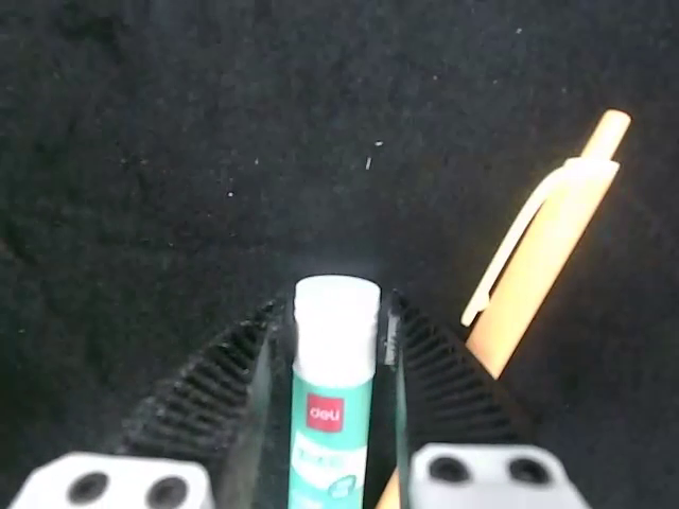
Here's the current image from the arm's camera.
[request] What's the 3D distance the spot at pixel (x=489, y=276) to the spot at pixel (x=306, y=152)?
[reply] Around 55 mm.
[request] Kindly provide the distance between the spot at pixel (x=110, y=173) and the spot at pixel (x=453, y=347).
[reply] I'd say 90 mm.
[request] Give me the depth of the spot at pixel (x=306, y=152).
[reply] About 115 mm from the camera.
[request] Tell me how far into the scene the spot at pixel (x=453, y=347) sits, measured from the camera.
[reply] Around 107 mm.
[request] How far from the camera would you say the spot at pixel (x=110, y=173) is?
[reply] About 117 mm.
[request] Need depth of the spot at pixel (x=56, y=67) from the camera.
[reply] Estimated at 111 mm.
